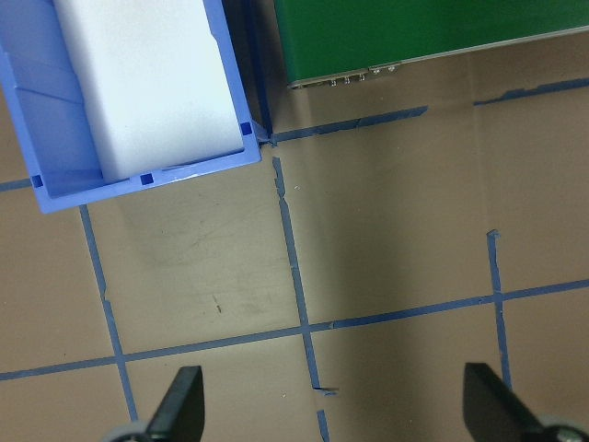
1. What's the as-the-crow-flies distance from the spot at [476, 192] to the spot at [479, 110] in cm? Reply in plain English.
roughly 9.6 centimetres
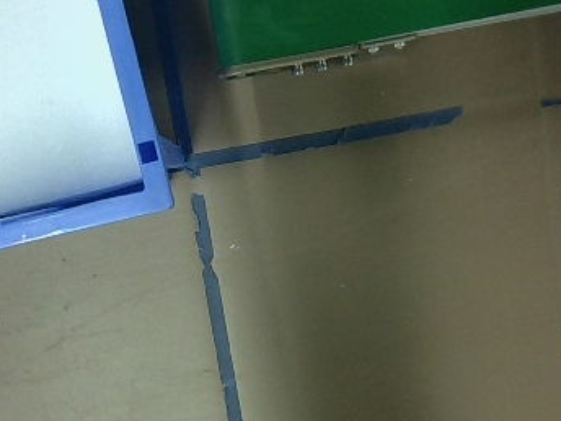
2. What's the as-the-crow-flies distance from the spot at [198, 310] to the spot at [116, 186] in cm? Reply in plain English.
roughly 10.2 centimetres
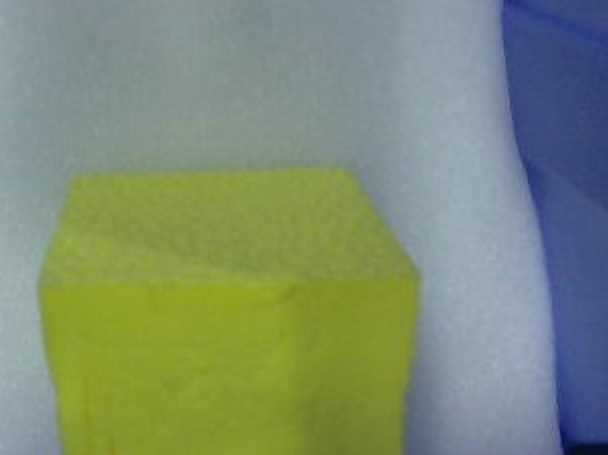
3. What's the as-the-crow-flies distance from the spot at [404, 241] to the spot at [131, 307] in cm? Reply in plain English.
roughly 9.3 centimetres
